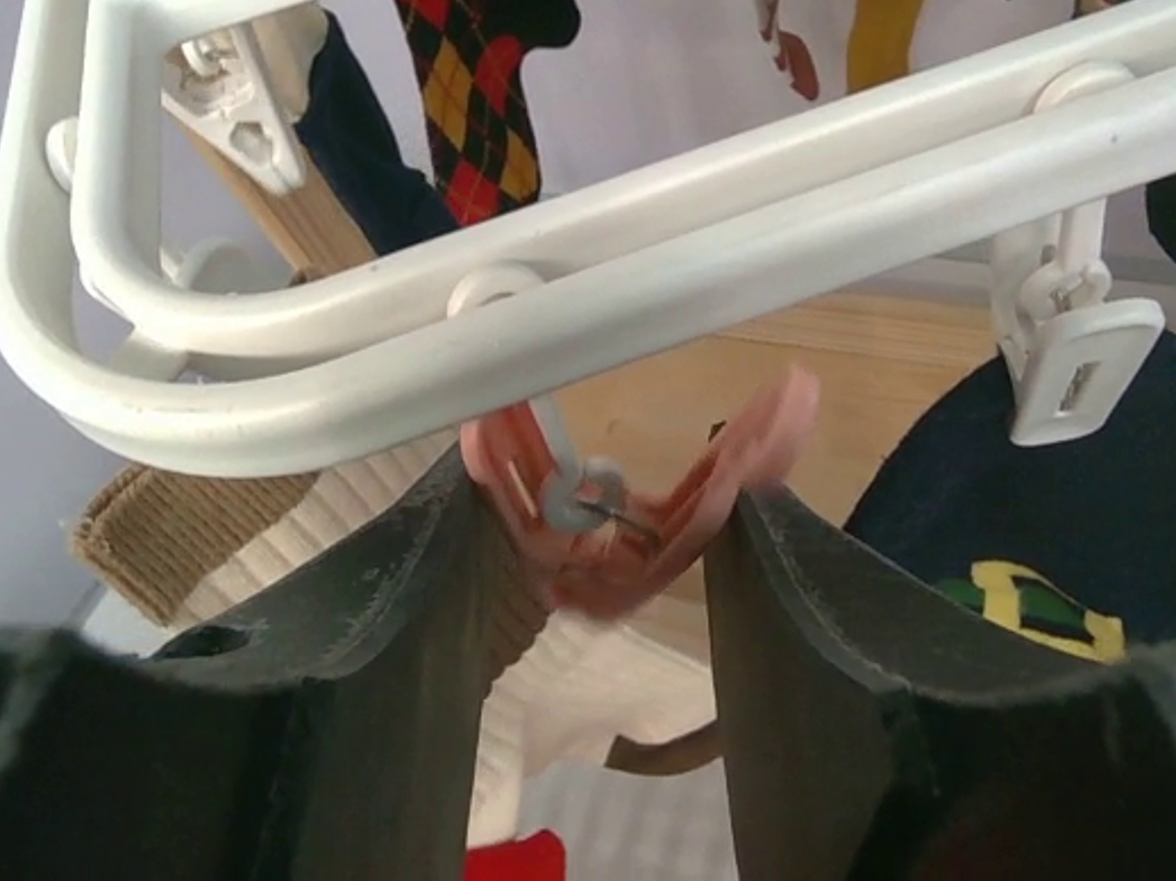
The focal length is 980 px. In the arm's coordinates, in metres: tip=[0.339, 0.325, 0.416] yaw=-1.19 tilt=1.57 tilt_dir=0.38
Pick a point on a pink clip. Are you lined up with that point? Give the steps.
Pink clip: at (607, 568)
Going straight down, the gripper lands at: (601, 447)
Error right in the picture ≈ 0.003 m
Error up in the picture ≈ -0.023 m
Picture right, in the arm's axes = (cos(yaw), sin(yaw)) = (cos(-1.19), sin(-1.19)) = (0.372, -0.928)
Picture up, in the arm's axes = (-sin(yaw), cos(yaw)) = (0.928, 0.372)
Move = error right * picture right + error up * picture up = 0.003 * (0.372, -0.928) + (-0.023) * (0.928, 0.372) = (-0.020, -0.011) m
New position = tip + move = (0.339, 0.325) + (-0.020, -0.011) = (0.319, 0.314) m
Distance to move = sqrt((-0.020)^2 + (-0.011)^2) = 0.023 m
Lined up (within 0.02 m)? 0.023 >= 0.02, so no
